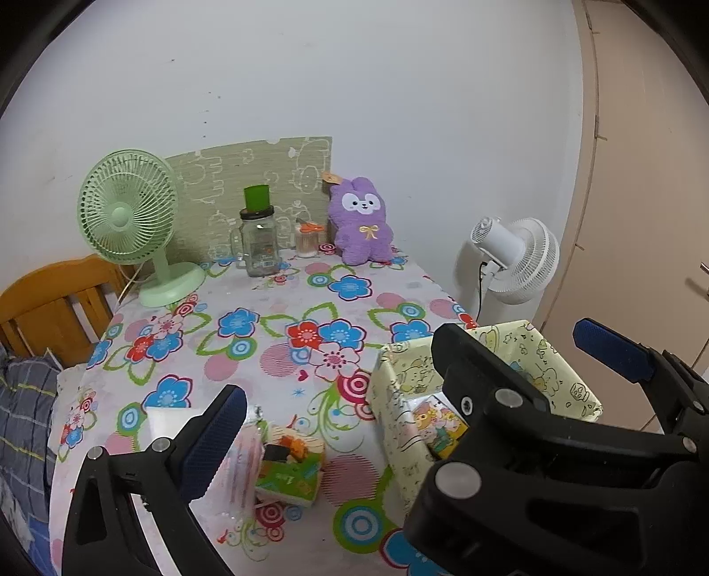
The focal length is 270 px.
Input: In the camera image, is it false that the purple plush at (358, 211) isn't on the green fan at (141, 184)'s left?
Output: No.
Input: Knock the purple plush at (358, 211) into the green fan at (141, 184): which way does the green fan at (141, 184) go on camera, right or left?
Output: Left.
